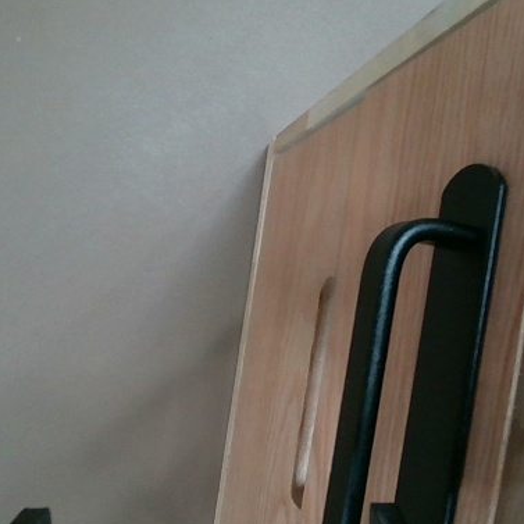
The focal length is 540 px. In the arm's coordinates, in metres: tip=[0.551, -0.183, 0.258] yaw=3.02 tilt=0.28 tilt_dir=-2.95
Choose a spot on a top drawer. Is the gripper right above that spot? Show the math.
Top drawer: at (396, 157)
Where the gripper would land: (140, 362)
Error right in the picture ≈ 0.093 m
Error up in the picture ≈ 0.113 m
Picture right, in the arm's axes = (cos(yaw), sin(yaw)) = (cos(3.02), sin(3.02)) = (-0.993, 0.121)
Picture up, in the arm's axes = (-sin(yaw), cos(yaw)) = (-0.121, -0.993)
Move = error right × picture right + error up × picture up = 0.093 × (-0.993, 0.121) + 0.113 × (-0.121, -0.993) = (-0.106, -0.101) m
Goal = tip + move = (0.551, -0.183) + (-0.106, -0.101) = (0.445, -0.284) m
Distance to move = √((-0.106)² + (-0.101)²) = 0.146 m
Lined up (within 0.02 m)? 0.146 ≥ 0.02, so no
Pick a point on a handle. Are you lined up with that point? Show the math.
Handle: at (362, 434)
Where the gripper would land: (140, 362)
Error right in the picture ≈ 0.046 m
Error up in the picture ≈ 0.016 m, ignoring height (the point only appears below the landing spot because of the viewpoint)
Picture right, in the arm's axes = (cos(yaw), sin(yaw)) = (cos(3.02), sin(3.02)) = (-0.993, 0.121)
Picture up, in the arm's axes = (-sin(yaw), cos(yaw)) = (-0.121, -0.993)
Move = error right × picture right + error up × picture up = 0.046 × (-0.993, 0.121) + 0.016 × (-0.121, -0.993) = (-0.048, -0.010) m
Goal = tip + move = (0.551, -0.183) + (-0.048, -0.010) = (0.503, -0.193) m
Distance to move = √((-0.048)² + (-0.010)²) = 0.049 m
Lined up (within 0.02 m)? 0.049 ≥ 0.02, so no
